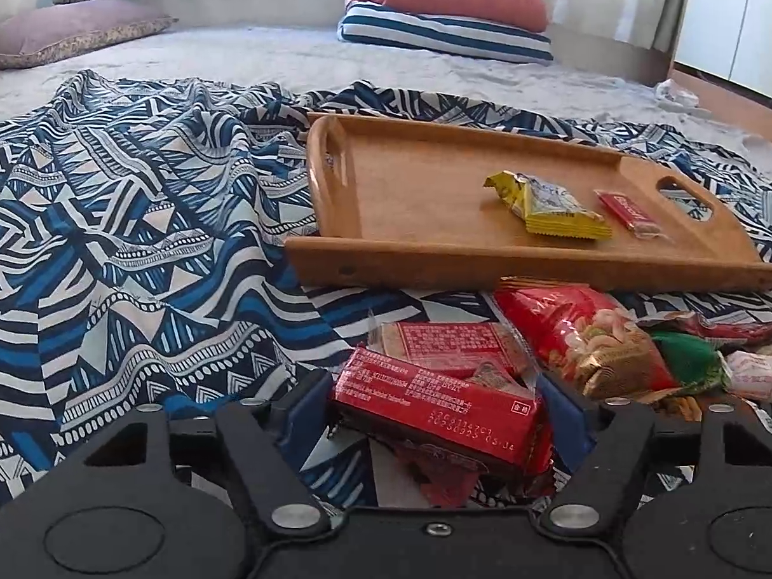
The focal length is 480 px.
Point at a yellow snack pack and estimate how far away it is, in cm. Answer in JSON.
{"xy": [552, 203], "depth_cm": 33.2}
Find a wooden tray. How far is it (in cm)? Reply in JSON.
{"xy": [427, 194], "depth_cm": 34.7}
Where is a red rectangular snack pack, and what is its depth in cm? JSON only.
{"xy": [441, 408], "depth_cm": 13.5}
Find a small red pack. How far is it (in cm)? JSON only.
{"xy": [628, 211], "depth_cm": 37.2}
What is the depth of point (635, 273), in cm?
28.2
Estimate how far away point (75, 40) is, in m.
0.89
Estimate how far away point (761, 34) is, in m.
1.06
